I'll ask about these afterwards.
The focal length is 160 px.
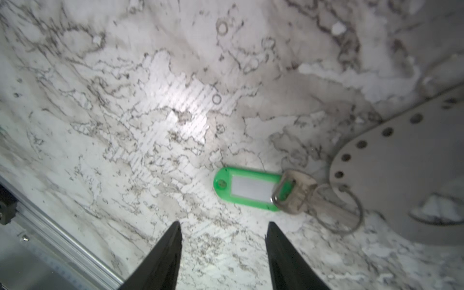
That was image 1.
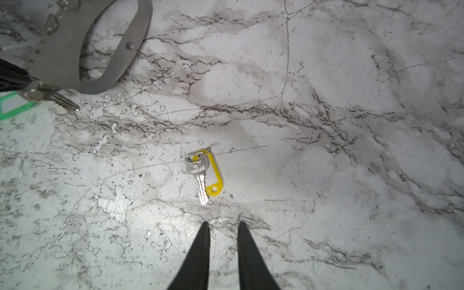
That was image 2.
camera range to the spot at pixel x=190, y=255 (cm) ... 6.9
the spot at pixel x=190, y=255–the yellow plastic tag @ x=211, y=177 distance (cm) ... 10.8
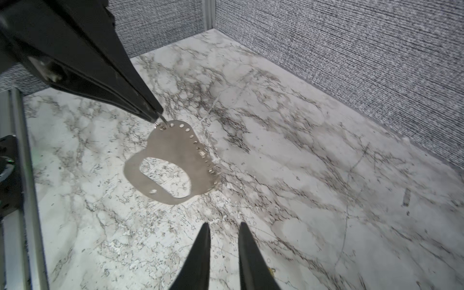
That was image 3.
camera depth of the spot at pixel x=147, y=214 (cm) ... 29.7
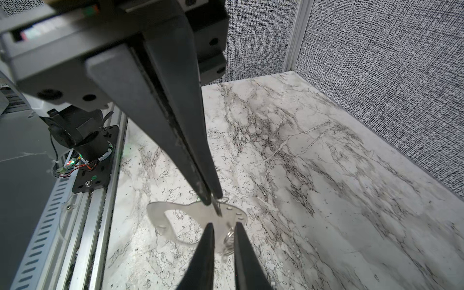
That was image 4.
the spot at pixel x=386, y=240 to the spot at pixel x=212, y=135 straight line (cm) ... 42.0
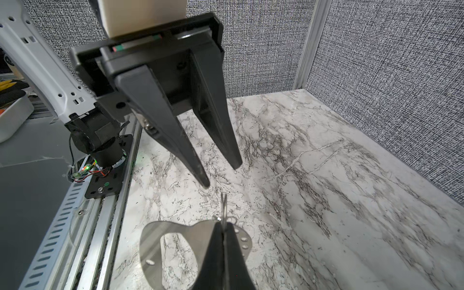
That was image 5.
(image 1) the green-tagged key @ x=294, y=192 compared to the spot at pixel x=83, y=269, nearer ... green-tagged key @ x=294, y=192
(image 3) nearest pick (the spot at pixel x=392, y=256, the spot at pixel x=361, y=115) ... spot at pixel x=392, y=256
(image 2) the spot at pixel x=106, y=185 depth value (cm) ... 17.2
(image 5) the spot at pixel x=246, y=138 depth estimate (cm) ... 50.9
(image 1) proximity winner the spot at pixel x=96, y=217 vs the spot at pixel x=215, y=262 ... spot at pixel x=215, y=262
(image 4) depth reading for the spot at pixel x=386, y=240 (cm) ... 29.5
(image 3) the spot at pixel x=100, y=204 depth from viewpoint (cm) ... 30.6
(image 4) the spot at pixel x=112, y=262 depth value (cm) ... 27.5
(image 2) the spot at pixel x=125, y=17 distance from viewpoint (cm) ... 17.6
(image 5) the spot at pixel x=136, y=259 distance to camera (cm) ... 28.1
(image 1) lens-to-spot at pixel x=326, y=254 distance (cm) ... 10.9
